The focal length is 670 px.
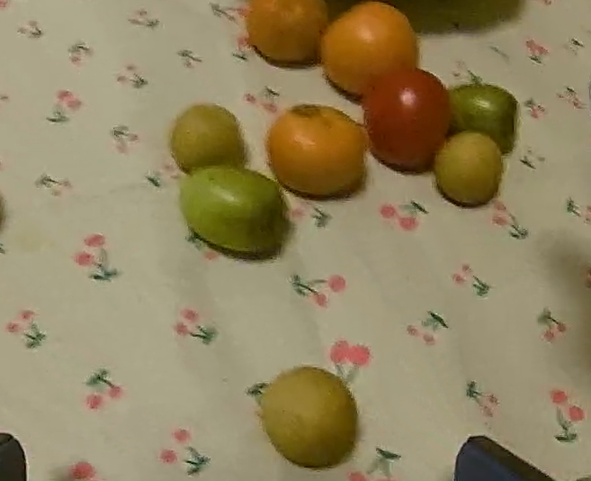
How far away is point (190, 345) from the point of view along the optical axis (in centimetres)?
20.2

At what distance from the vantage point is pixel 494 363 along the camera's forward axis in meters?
0.21

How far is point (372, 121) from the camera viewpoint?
9.93 inches

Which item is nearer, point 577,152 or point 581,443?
point 581,443

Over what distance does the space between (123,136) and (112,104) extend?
20 millimetres

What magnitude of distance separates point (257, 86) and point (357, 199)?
7.0 cm

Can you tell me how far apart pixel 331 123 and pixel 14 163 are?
11.9 centimetres

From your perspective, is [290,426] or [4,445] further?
[290,426]

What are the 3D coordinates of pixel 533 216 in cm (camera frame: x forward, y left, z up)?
(25.6, -9.5, 1.0)

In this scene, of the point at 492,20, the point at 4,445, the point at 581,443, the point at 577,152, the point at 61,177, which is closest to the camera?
the point at 4,445

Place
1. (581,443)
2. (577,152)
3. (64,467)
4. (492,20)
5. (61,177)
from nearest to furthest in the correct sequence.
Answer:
(64,467) < (581,443) < (61,177) < (577,152) < (492,20)

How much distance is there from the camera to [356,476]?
7.22 inches

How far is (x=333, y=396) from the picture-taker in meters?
0.18

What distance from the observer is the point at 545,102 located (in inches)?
11.93

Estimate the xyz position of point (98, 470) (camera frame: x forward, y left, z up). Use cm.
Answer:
(17.4, 5.4, -6.4)

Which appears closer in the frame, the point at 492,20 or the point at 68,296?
the point at 68,296

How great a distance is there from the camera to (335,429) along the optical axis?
0.18m

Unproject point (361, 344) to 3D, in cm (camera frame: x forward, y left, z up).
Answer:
(21.0, -2.1, -3.3)

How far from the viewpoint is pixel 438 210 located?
0.820 ft

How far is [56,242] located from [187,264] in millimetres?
46

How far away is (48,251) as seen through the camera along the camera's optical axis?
21.5 centimetres

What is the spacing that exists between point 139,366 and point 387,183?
0.384 ft

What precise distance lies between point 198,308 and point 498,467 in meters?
0.12
